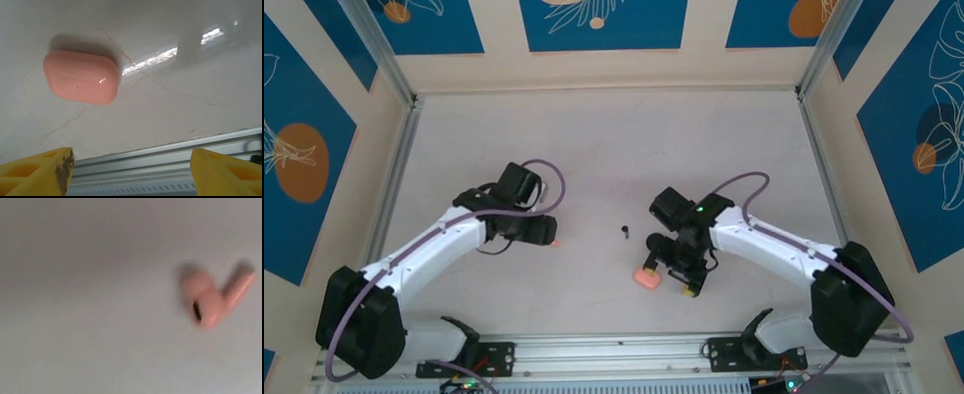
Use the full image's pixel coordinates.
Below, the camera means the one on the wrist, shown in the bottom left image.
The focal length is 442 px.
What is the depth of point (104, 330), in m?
0.178
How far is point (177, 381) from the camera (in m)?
0.183
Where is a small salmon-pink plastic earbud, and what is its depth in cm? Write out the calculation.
Location: (216, 296)
Edge pixels: (198, 269), (234, 306)
Span in the image = √((234 - 198)² + (306 - 269)²) = 52 px
True span ≈ 2.1 cm
Distance = focal length × true span / span in the image = 442 × 2.1 / 52 = 17.9 cm
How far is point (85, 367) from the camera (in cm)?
17.9
